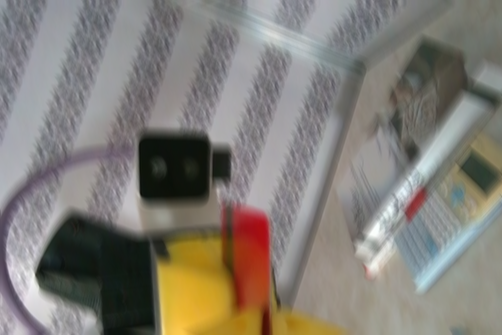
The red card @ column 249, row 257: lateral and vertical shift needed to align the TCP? Lining the jaws up with the red card @ column 249, row 257 requires a translation of 5 mm to the left and 12 mm up.
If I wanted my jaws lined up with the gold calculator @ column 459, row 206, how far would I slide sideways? Seen from the wrist camera, the gold calculator @ column 459, row 206 is offset from the fingertips by 199 mm to the right.
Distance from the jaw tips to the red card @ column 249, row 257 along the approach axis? For the fingertips to be even with the red card @ column 249, row 257, the arm must advance 16 mm.
